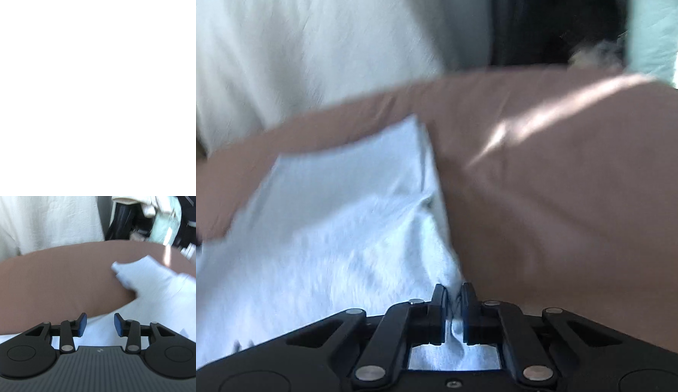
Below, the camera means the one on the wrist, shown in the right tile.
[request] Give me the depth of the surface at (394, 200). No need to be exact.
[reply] Roughly 22 centimetres
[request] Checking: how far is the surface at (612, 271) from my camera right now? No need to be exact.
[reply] Roughly 15 centimetres
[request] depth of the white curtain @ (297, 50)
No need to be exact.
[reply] Roughly 57 centimetres
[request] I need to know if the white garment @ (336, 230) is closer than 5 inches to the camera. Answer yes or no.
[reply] No
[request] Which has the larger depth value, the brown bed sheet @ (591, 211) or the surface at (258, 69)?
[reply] The surface at (258, 69)
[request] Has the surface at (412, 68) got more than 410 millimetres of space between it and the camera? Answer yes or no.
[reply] Yes
